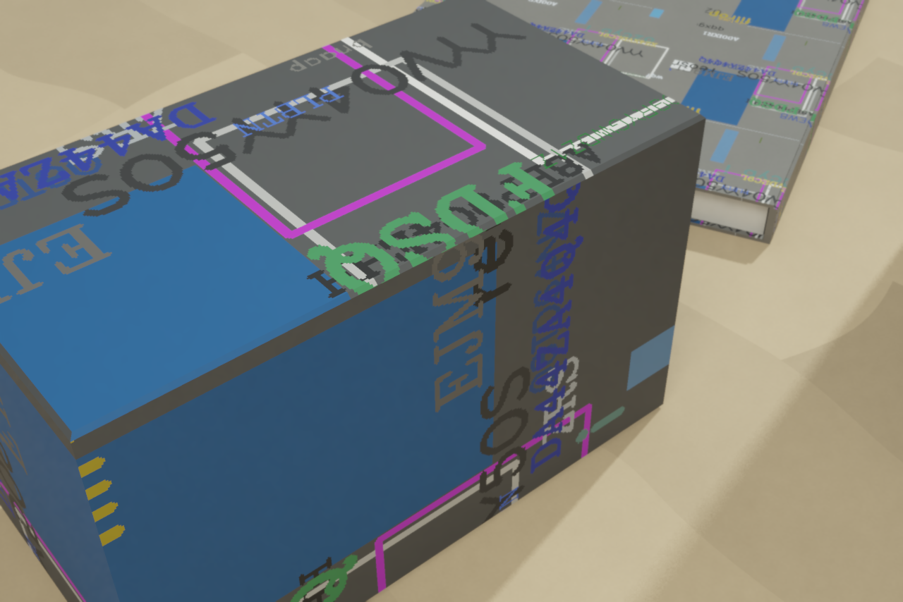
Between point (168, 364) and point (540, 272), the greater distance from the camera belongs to point (540, 272).
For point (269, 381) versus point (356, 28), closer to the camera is point (269, 381).
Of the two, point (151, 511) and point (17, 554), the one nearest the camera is point (151, 511).
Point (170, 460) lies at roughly 17.7 centimeters from the camera.
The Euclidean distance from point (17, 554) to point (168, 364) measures 9.4 centimeters.
